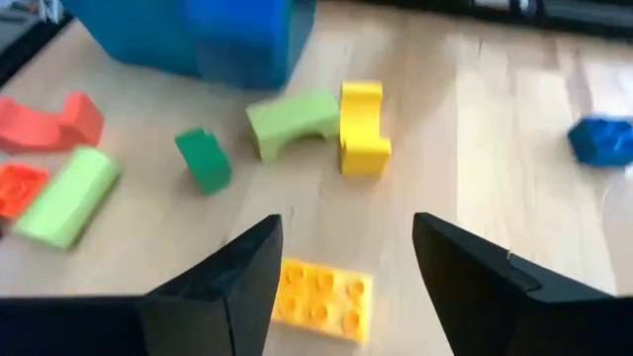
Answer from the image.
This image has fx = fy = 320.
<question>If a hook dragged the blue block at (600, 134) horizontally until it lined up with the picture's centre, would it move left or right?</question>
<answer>Left.</answer>
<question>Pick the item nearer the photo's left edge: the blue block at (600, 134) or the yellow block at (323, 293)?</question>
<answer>The yellow block.</answer>
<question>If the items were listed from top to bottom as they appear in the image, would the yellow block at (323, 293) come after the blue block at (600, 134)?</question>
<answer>Yes.</answer>
